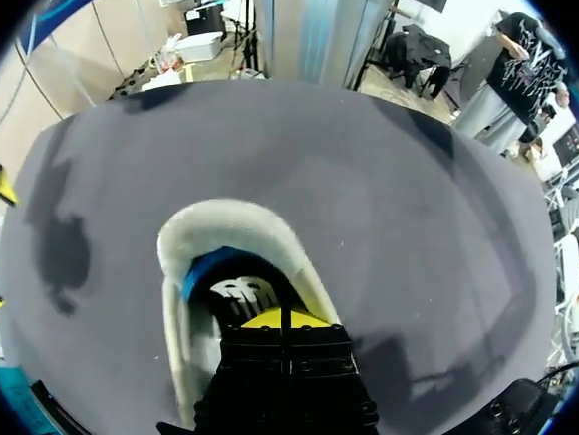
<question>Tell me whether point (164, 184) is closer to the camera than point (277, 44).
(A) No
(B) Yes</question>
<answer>(B) Yes</answer>
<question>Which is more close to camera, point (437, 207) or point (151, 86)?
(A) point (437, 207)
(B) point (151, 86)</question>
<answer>(A) point (437, 207)</answer>
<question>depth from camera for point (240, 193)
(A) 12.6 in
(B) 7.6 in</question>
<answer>(B) 7.6 in</answer>
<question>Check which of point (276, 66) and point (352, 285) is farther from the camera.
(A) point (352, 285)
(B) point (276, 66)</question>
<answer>(B) point (276, 66)</answer>
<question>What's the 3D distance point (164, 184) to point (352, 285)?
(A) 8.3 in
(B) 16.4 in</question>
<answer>(A) 8.3 in</answer>
